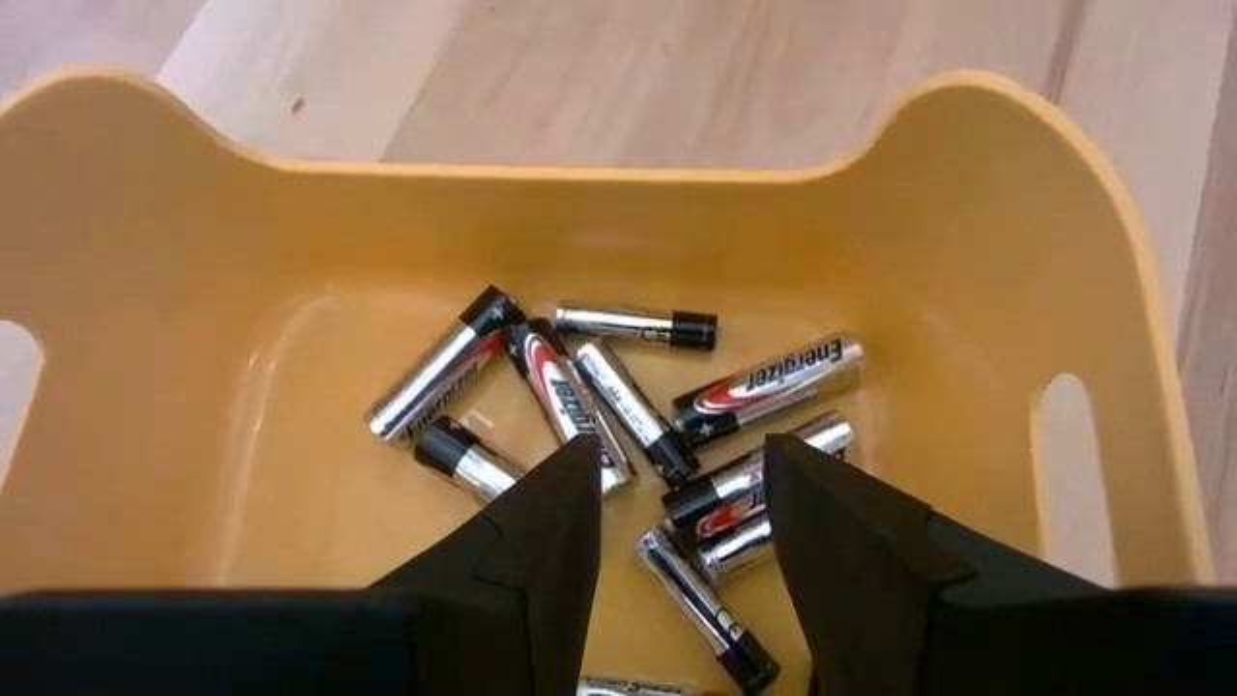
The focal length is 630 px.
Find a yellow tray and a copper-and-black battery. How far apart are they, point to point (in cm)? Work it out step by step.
Yellow tray: at (234, 283), depth ~ 17.1 cm
Copper-and-black battery: at (470, 345), depth ~ 16.9 cm
Difference in the image plane ~ 6.8 cm
Depth difference = 17.1 - 16.9 = 0.2 cm
Total distance = sqrt(difference in the image plane**2 + depth difference**2) = sqrt(6.8**2 + 0.2**2) = 6.8 cm
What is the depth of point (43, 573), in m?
0.132
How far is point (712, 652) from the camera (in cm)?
15.2
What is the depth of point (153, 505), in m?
0.156
